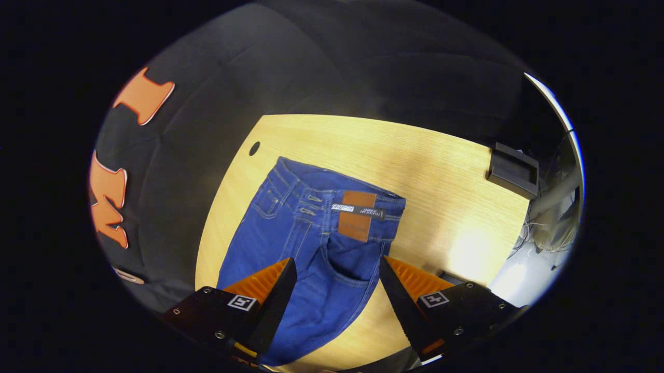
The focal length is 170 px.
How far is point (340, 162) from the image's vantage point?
26.0cm

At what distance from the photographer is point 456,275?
12.3 cm

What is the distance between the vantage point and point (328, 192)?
0.242 m

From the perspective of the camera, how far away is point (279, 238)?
262mm

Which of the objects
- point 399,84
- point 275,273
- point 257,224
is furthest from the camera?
point 399,84

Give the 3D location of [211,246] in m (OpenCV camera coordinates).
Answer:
(-0.419, 0.218, 0.428)

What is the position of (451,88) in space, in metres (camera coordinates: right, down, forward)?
(0.422, -0.414, 0.367)

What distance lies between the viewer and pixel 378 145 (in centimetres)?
23.6

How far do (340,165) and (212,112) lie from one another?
484mm

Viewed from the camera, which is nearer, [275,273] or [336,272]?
[275,273]

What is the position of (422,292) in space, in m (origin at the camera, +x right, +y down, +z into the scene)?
(0.053, 0.070, 0.071)

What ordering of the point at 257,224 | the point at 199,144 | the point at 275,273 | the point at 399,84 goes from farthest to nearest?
the point at 399,84 > the point at 199,144 > the point at 257,224 > the point at 275,273

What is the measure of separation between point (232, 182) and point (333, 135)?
1.240 feet

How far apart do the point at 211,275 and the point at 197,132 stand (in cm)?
54.1

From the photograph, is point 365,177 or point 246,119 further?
point 246,119

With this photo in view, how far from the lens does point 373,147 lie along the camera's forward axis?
0.239 meters

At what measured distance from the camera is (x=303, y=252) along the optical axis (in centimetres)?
22.6

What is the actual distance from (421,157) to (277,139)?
1.147 ft

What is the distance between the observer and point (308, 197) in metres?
0.260

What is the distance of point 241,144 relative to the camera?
540 millimetres

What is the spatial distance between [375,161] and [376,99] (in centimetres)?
57.3

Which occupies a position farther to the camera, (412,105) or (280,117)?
(412,105)

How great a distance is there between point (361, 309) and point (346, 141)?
0.288 meters
